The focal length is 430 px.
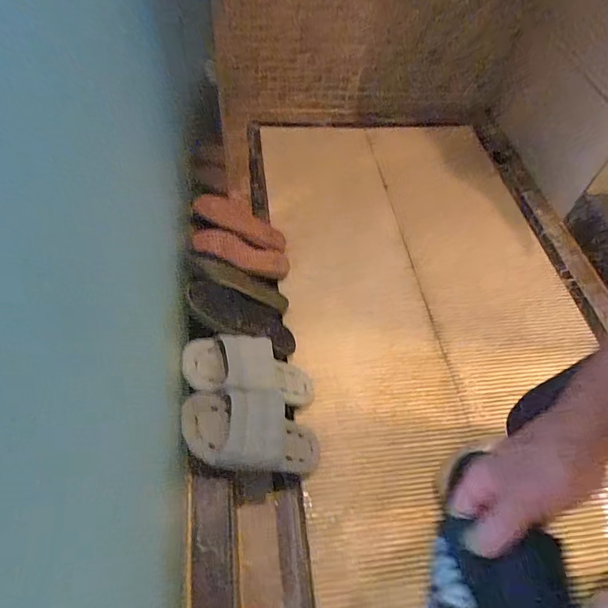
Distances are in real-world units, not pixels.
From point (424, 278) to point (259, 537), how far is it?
2.241 ft

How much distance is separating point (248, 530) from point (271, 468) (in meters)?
0.110

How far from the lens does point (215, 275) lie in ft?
2.573

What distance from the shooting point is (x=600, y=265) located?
1119 mm

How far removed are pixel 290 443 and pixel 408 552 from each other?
0.247 meters

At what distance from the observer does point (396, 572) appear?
66.5cm

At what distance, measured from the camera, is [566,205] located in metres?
1.193

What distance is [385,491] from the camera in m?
0.741

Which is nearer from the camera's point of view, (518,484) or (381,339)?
(518,484)

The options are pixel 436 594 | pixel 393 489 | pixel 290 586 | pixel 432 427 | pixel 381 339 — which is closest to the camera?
pixel 436 594

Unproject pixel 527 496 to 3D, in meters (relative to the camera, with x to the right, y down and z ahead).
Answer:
(0.173, 0.148, 0.335)

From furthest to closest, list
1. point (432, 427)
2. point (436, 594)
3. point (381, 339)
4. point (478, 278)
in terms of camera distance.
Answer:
1. point (478, 278)
2. point (381, 339)
3. point (432, 427)
4. point (436, 594)

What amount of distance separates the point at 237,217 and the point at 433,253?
50.8cm

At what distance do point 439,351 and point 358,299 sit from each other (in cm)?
21.2

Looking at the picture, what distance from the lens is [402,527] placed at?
27.71 inches

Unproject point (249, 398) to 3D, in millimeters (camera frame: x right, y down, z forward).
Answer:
(-84, 146, 671)

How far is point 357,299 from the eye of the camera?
3.292 feet

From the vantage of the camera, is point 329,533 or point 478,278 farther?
point 478,278

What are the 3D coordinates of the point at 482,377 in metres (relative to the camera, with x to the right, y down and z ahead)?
(0.371, 0.152, 0.902)

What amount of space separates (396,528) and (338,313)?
0.441 metres

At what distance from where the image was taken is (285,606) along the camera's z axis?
0.627 meters

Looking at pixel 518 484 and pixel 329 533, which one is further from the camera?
pixel 329 533

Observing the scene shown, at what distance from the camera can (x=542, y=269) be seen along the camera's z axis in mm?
1100
